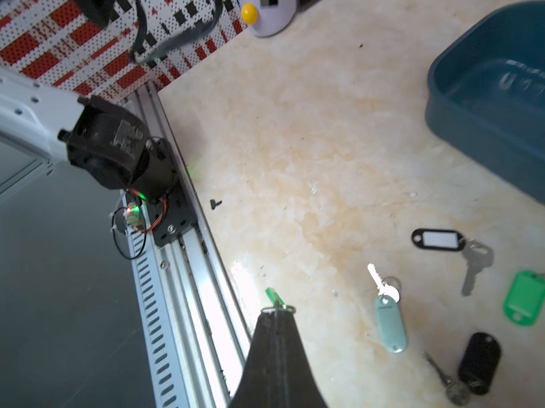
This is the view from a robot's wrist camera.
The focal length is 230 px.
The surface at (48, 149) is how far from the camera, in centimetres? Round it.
25 centimetres.
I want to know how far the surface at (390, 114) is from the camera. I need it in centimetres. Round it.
32 centimetres.
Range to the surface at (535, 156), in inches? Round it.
8 inches.
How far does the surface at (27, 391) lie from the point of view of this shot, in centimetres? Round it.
33 centimetres.
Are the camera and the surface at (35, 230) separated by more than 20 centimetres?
Yes.
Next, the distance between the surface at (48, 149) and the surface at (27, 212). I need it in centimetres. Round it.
37 centimetres.
